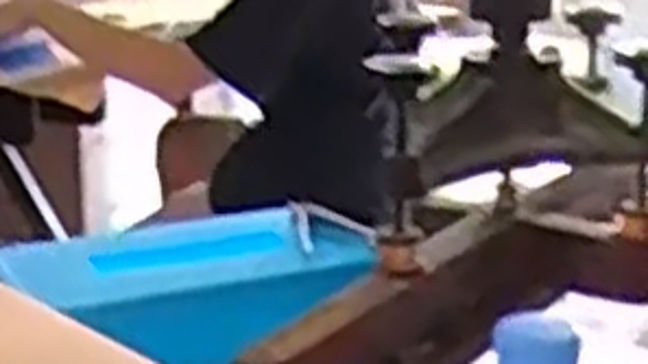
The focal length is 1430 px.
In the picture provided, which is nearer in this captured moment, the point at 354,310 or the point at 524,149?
the point at 354,310

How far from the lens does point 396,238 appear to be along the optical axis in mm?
705

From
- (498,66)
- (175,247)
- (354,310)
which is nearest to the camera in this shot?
(354,310)

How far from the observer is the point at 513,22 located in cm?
77.3

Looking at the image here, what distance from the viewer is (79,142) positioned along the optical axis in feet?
9.27

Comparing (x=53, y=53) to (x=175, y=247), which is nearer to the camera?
(x=175, y=247)

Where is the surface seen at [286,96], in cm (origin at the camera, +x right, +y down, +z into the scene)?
(-5.5, -12.7, 213.3)

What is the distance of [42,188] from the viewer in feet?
9.14

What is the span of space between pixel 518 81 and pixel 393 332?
176mm

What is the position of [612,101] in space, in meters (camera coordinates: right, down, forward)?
(0.178, -0.050, 0.880)

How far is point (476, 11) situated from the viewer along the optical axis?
2.544 feet

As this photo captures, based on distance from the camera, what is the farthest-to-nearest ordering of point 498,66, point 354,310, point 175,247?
point 175,247 > point 498,66 > point 354,310

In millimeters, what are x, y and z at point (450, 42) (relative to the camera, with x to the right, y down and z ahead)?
(67, -74, 755)

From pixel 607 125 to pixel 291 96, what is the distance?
1371 millimetres

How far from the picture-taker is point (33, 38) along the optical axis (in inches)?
82.79

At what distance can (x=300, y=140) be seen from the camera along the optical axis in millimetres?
2155

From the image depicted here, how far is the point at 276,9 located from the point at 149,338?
4.315ft

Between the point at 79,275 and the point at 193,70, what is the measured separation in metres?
1.59

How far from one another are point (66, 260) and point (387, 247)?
0.22 m

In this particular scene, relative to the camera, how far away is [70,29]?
83.84 inches

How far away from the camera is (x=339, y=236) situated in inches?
33.65

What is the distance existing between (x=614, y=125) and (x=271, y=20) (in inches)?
51.15

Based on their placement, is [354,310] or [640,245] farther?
[640,245]
